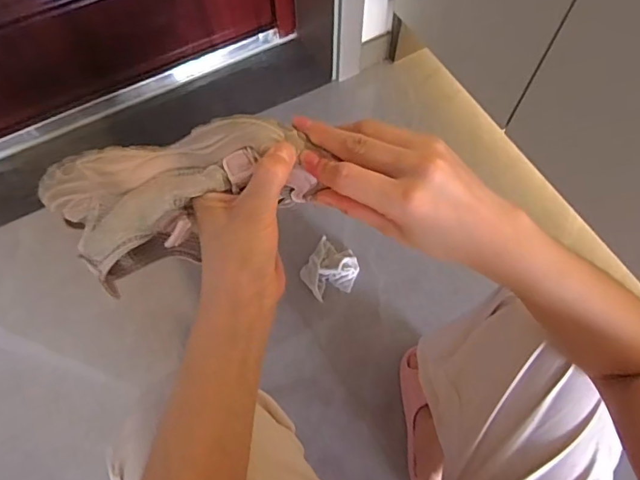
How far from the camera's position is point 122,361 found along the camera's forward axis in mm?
905

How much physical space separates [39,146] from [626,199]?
4.054 ft

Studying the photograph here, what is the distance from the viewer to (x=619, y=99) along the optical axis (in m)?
0.71

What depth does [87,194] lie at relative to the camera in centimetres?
32.8

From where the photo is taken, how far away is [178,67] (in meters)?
1.19

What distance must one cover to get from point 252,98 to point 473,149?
0.62 metres

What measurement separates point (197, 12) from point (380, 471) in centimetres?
104.5

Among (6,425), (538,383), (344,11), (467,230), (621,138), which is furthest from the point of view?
(344,11)

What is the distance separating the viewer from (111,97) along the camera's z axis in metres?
1.16

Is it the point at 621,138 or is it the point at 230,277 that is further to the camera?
the point at 621,138

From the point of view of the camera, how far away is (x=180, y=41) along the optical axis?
1.13m

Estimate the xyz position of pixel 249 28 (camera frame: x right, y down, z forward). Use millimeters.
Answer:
(-174, -522, 1200)

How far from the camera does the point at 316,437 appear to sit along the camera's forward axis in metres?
0.85

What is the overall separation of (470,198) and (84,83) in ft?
3.46

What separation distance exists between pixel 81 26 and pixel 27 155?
13.77 inches

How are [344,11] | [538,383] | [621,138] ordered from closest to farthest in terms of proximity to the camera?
1. [538,383]
2. [621,138]
3. [344,11]

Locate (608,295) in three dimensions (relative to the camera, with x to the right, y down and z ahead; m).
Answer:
(0.218, 0.043, 0.346)

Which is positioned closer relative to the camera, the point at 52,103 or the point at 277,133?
the point at 277,133

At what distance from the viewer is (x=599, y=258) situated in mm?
1010

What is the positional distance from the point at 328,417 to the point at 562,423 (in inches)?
19.56

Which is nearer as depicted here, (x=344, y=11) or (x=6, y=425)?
(x=6, y=425)

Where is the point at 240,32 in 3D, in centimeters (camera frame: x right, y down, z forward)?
(-19.6, -51.1, 119.4)

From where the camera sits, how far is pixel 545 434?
1.488 ft
